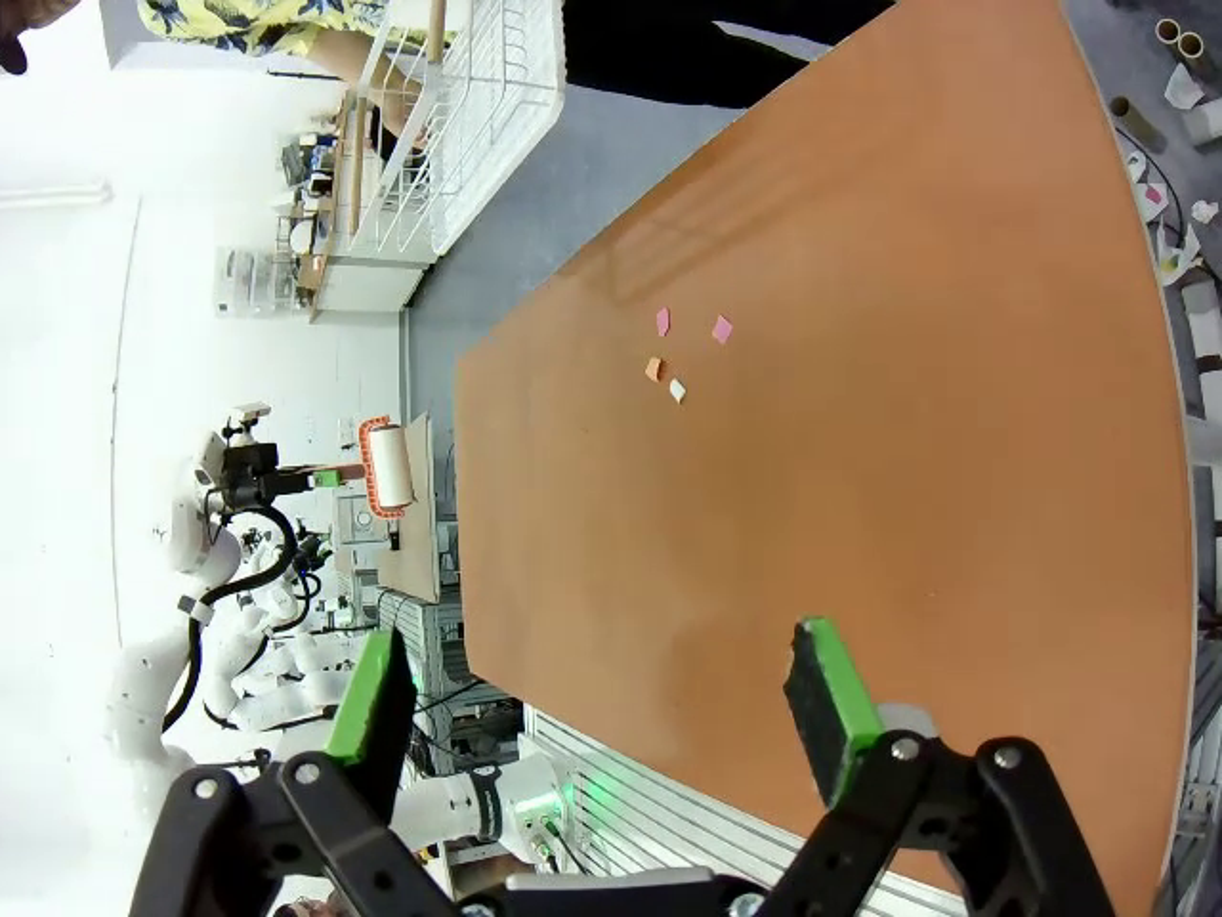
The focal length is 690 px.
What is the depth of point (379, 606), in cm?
282.9
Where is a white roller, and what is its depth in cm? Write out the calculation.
Position in the image: (392, 469)
Opposite edges: (386, 427), (397, 507)
Span in the image = √((397 − 386)² + (507 − 427)²) = 81 px
Real span ≈ 10.4 cm
Depth = focal length × real span / span in the image = 690 × 10.4 / 81 = 88.6 cm
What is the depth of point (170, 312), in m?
3.345
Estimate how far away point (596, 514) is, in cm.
79.7
